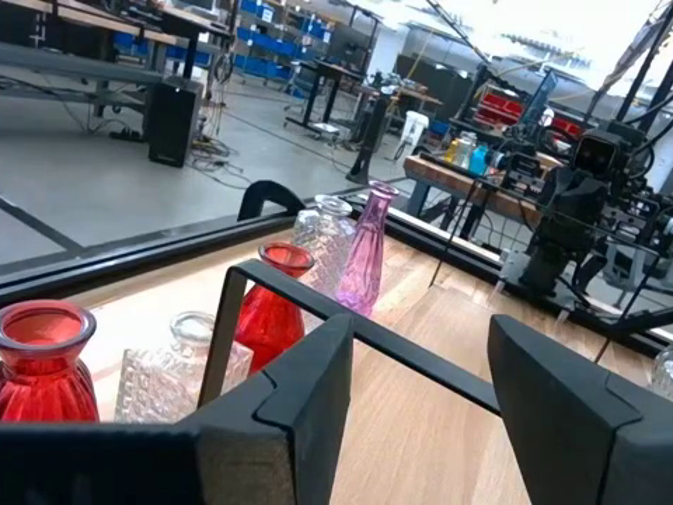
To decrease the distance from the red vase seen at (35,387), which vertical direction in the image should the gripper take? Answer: down
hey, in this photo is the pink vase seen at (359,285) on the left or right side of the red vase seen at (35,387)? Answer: right
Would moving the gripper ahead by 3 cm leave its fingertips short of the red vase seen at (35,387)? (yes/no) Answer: Yes.
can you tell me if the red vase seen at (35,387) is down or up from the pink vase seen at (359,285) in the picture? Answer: down
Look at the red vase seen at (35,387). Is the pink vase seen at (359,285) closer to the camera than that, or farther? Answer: farther
